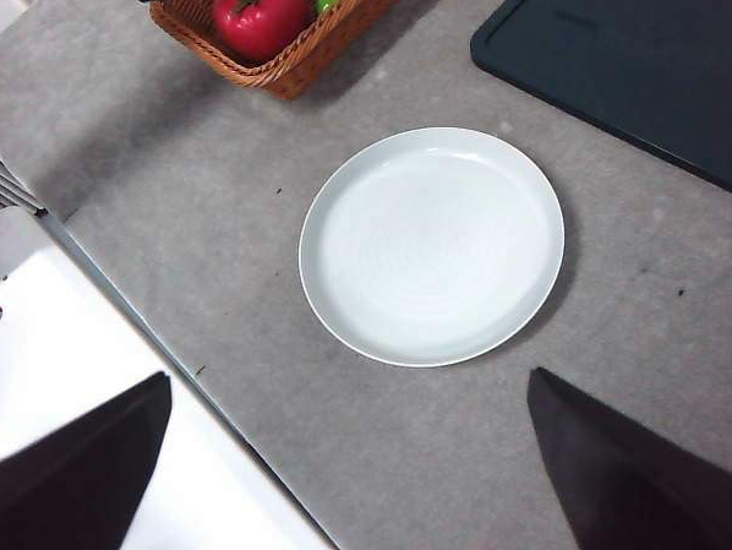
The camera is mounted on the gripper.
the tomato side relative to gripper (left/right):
left
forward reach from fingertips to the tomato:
16.3 inches
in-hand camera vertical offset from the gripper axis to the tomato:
up 3.5 inches
